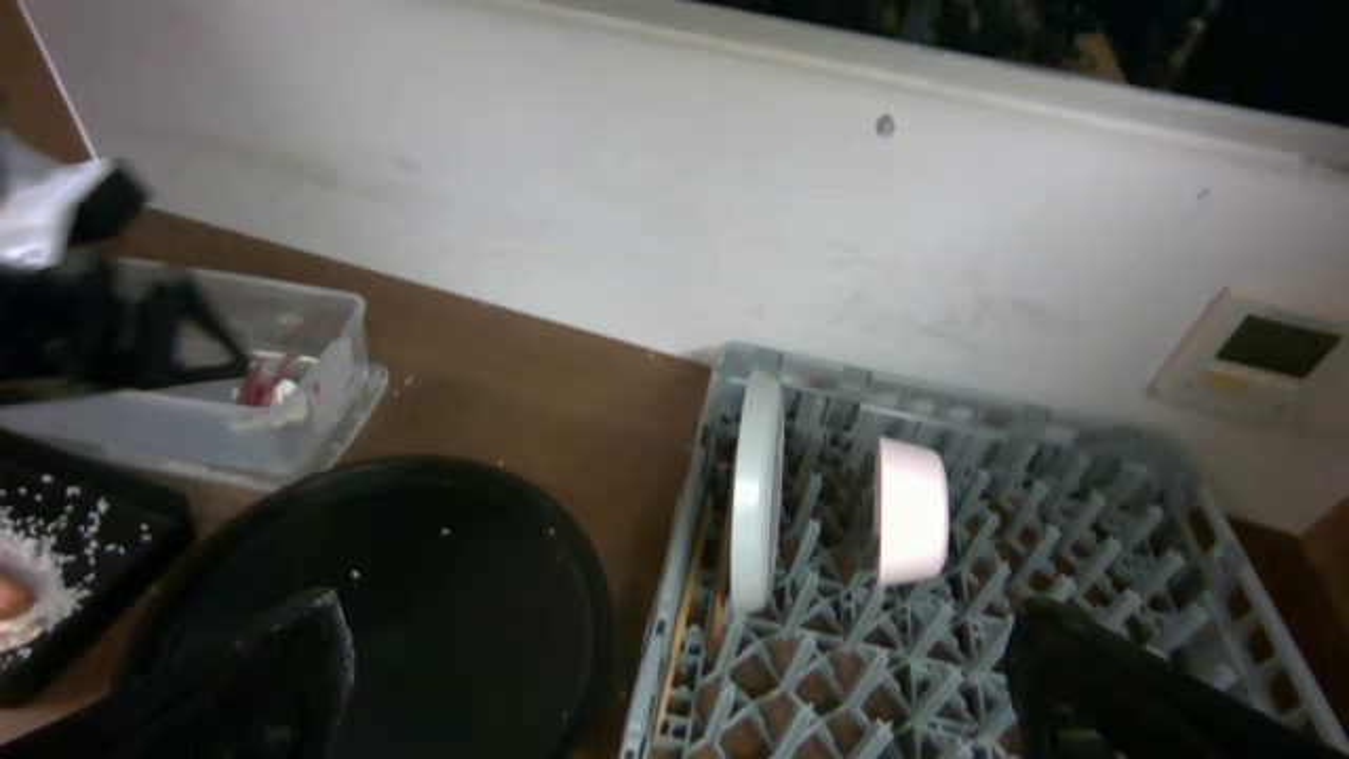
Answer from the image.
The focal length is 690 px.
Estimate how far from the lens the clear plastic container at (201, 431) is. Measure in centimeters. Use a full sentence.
The clear plastic container at (201, 431) appears at a camera distance of 60.8 centimetres.
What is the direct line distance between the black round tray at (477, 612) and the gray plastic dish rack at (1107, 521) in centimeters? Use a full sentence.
The 3D distance between the black round tray at (477, 612) and the gray plastic dish rack at (1107, 521) comes to 62.1 centimetres.
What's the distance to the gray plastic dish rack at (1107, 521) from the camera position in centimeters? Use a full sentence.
From the lens, the gray plastic dish rack at (1107, 521) is about 69.1 centimetres away.
